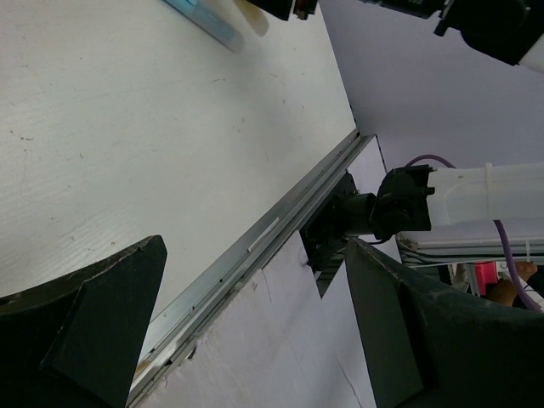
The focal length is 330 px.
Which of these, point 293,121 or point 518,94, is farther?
point 518,94

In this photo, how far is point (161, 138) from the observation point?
287 millimetres

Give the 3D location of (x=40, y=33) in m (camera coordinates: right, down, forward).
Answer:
(-0.150, -0.116, 0.220)

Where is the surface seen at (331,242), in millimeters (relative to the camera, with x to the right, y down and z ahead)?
(98, 53, 501)

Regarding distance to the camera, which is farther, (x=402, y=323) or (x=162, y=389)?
(x=162, y=389)

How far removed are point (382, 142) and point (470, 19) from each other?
47.0 cm

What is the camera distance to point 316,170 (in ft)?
1.67

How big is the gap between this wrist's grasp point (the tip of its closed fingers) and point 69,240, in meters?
0.14

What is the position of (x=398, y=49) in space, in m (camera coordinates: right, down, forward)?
(0.249, -0.296, 0.621)

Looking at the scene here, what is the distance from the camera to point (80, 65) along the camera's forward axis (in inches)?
9.37

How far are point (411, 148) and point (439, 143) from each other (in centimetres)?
5.4

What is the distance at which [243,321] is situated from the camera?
0.34 meters

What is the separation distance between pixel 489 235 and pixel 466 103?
284mm

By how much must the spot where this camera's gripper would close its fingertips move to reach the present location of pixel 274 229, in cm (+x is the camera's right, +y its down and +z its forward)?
(1.6, 1.1, 26.3)

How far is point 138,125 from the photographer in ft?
0.89

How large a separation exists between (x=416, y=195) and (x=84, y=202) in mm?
361

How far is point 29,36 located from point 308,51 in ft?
1.34

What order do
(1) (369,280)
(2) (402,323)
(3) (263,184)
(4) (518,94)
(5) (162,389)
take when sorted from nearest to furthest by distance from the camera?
1. (2) (402,323)
2. (1) (369,280)
3. (5) (162,389)
4. (3) (263,184)
5. (4) (518,94)

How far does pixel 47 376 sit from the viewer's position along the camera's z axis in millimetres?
74

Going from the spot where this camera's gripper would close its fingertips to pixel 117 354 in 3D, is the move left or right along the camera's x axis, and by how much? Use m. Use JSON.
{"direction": "left", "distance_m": 0.042}

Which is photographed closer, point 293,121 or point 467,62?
point 293,121

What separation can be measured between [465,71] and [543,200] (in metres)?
0.34

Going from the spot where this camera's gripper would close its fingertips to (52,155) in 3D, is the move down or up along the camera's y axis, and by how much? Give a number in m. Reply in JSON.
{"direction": "up", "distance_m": 0.050}

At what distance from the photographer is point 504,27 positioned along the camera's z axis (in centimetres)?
26.3

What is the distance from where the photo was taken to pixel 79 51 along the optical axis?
23.9 cm

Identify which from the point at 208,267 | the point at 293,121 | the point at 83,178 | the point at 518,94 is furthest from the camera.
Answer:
the point at 518,94

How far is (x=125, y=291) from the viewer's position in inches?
4.40
